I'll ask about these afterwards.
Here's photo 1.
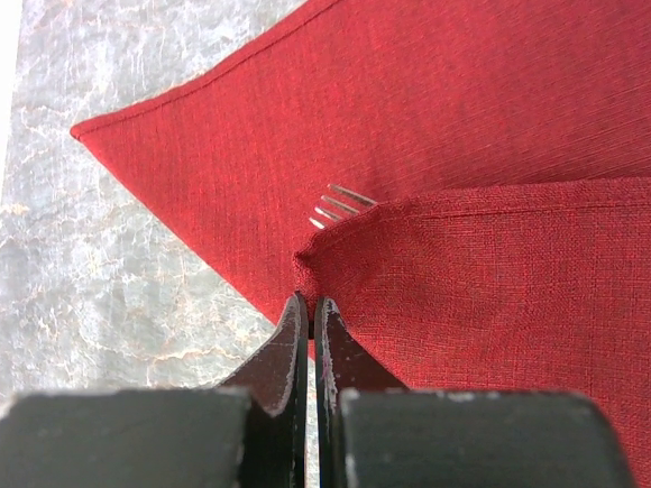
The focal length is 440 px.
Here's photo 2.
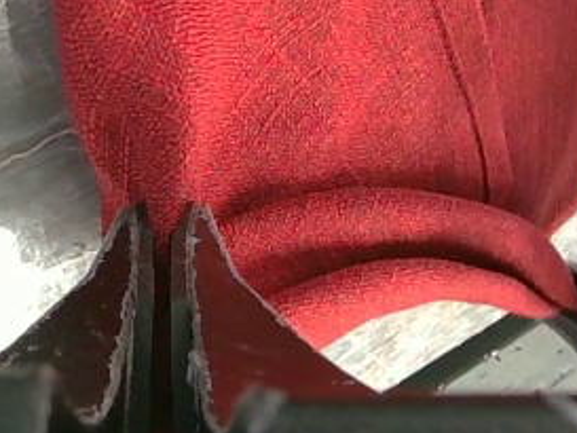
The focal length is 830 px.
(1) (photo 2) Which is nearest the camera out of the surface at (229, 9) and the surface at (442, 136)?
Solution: the surface at (229, 9)
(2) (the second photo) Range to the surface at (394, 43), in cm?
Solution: 19.4 centimeters
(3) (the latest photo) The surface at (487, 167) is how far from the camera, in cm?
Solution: 24.9 centimeters
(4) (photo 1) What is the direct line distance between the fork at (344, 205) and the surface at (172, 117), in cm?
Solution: 15.2 centimeters
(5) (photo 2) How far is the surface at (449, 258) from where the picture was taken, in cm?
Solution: 23.7 centimeters
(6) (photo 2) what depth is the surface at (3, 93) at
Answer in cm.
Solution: 13.5 centimeters
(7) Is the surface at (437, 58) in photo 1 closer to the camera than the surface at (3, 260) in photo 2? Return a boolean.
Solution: false
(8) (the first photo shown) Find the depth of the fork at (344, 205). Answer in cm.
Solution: 22.1 centimeters
